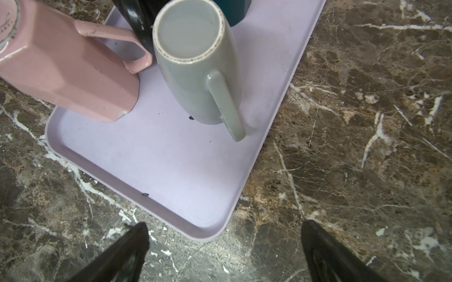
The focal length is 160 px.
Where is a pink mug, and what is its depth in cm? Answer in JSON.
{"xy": [57, 64], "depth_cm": 12.8}
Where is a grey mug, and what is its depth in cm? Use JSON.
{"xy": [195, 49], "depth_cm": 10.9}
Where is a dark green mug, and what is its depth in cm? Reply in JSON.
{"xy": [229, 9], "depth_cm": 19.9}
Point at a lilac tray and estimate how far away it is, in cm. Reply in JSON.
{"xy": [154, 153], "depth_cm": 20.6}
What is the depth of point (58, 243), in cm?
20.3
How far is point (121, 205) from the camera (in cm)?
20.3
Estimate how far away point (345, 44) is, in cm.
21.1
